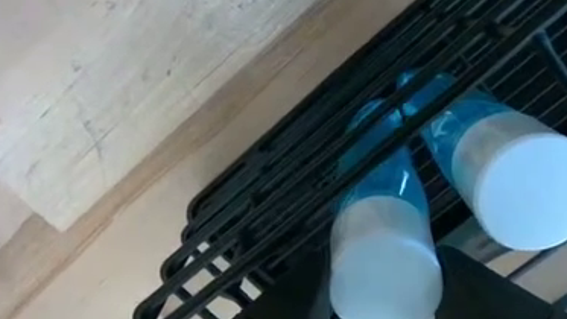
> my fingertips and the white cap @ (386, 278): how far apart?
About 1.9 cm from the white cap @ (386, 278).
